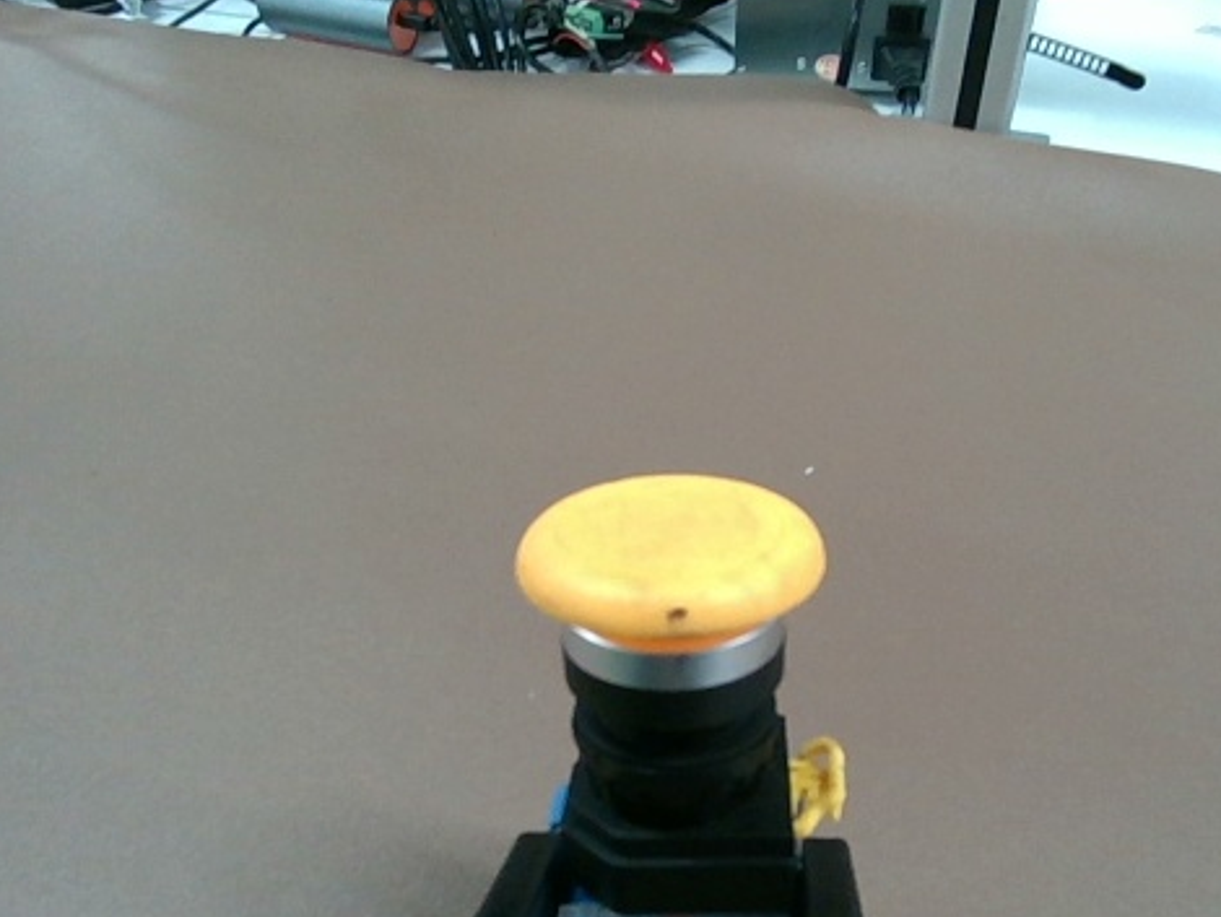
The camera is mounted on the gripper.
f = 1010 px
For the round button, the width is 37 mm.
